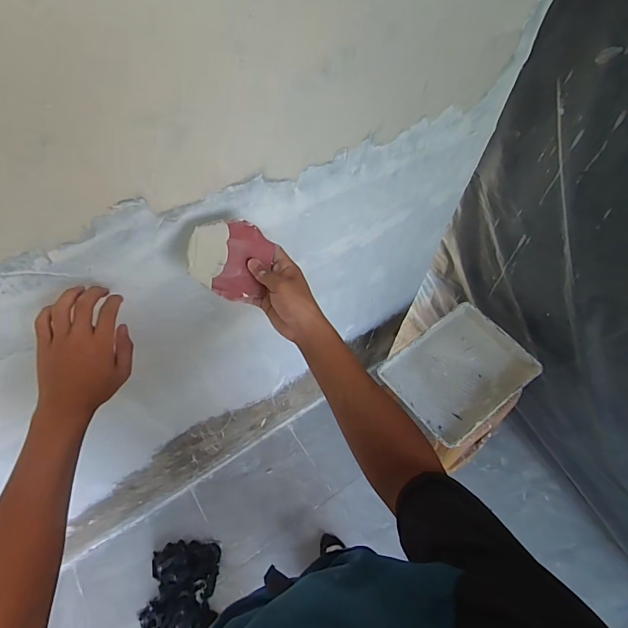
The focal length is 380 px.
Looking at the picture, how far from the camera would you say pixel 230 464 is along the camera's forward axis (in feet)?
4.351

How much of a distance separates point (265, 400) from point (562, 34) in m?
1.016

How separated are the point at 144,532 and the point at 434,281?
1.248 m

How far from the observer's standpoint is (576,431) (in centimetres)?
109.3

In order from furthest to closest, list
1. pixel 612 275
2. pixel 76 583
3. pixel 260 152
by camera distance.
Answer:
pixel 76 583 → pixel 612 275 → pixel 260 152

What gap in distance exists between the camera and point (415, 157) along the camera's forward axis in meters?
0.646

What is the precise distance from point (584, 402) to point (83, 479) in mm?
1260

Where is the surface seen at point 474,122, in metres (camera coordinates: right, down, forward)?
(0.279, -0.333, 0.670)

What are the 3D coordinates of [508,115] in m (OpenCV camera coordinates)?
(0.397, -0.405, 0.786)

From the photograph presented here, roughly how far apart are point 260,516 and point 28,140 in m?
1.283

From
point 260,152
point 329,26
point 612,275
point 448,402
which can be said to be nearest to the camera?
point 329,26

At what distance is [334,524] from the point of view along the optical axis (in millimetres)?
1270

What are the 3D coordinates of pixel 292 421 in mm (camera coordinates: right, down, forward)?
(-81, 391, 1394)

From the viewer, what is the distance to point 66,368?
0.400m

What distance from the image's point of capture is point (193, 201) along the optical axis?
0.461 metres

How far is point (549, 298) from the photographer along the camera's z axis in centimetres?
93.3

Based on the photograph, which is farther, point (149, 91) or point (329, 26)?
point (329, 26)

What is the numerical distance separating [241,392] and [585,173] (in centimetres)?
86.8

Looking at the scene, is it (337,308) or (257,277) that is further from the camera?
(337,308)

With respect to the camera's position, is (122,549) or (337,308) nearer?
(337,308)

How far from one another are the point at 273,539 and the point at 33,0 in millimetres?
1320

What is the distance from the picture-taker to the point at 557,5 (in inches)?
23.69

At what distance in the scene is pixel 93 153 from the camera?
1.181 feet
